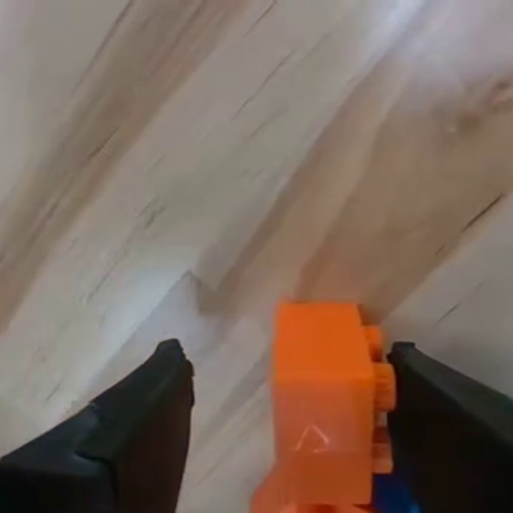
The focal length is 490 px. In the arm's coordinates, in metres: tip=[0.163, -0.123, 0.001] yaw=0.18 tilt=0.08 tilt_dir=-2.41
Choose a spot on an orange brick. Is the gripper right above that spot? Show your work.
Orange brick: pixel (325, 398)
Spot straight below the gripper: (291, 363)
Gap right in the picture ≈ 0.006 m
Gap up in the picture ≈ 0.005 m (as if seen from straight overhead; perspective puts the point's pixel below the landing spot)
Picture right, in the arm's axes = (cos(yaw), sin(yaw)) = (cos(0.18), sin(0.18)) = (0.984, 0.179)
Picture up, in the arm's axes = (-sin(yaw), cos(yaw)) = (-0.179, 0.984)
Move = gap right × picture right + gap up × picture up = 0.006 × (0.984, 0.179) + 0.005 × (-0.179, 0.984) = (0.005, 0.006) m
New position = tip + move = (0.163, -0.123) + (0.005, 0.006) = (0.168, -0.117) m
Distance to move = √(0.005² + 0.006²) = 0.008 m
Lined up (within 0.02 m)? 0.008 < 0.02, so yes
